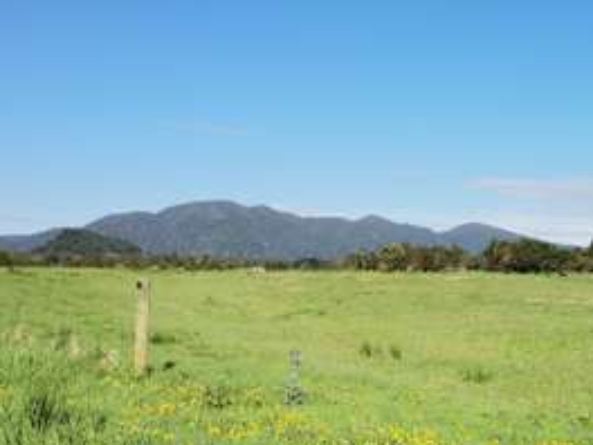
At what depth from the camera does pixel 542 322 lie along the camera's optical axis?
3425cm

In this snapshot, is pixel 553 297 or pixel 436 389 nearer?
pixel 436 389

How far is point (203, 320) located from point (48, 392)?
24.8 m

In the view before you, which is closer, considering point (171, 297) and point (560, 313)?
point (560, 313)

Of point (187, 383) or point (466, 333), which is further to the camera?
point (466, 333)

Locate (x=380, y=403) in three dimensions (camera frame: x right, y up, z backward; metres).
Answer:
(1.62, -3.42, -14.77)

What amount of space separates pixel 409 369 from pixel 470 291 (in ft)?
122

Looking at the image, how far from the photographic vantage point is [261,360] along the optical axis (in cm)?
2144

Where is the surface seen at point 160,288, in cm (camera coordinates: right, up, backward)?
(-948, -493, -6096)

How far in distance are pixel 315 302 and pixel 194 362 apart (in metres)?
29.2

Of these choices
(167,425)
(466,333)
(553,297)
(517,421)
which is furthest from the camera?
(553,297)

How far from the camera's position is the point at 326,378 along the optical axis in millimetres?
17905

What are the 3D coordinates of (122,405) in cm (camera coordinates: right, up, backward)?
(-246, -272, -1239)

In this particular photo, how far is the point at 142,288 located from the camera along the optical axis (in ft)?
55.0

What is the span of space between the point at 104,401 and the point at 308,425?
317 centimetres

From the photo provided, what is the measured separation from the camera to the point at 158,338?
25.1 meters

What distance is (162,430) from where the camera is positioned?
10.5 m

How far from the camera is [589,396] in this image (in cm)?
1646

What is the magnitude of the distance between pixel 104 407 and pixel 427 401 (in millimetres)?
6235

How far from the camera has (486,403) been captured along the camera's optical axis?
50.3ft

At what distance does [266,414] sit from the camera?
1236 centimetres

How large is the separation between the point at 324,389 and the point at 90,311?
20.4m

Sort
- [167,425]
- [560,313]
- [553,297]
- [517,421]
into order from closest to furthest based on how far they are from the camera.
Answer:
[167,425] → [517,421] → [560,313] → [553,297]
